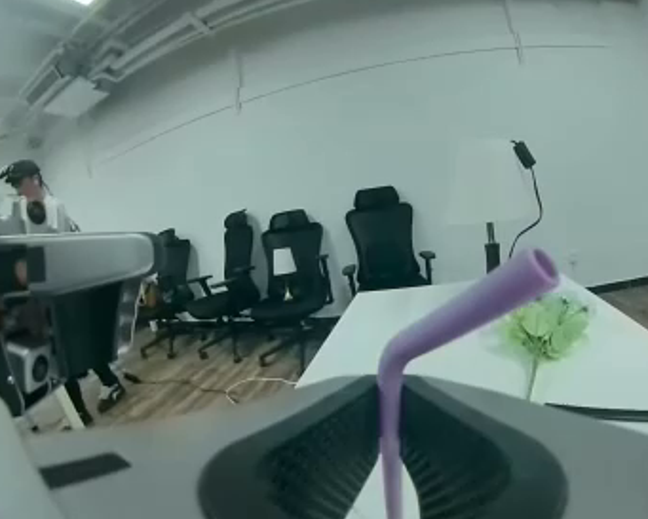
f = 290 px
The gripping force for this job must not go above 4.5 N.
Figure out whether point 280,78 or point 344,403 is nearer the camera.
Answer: point 344,403
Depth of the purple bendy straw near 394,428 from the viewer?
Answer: 0.3 feet
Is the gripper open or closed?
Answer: The gripper is closed around the object it is holding.
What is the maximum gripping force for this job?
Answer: 4.5 N
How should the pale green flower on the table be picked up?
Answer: Grip it gently by the stem so the petals aren't crushed.
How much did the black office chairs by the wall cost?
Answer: The photo can't show what the chairs cost, so I can't tell.
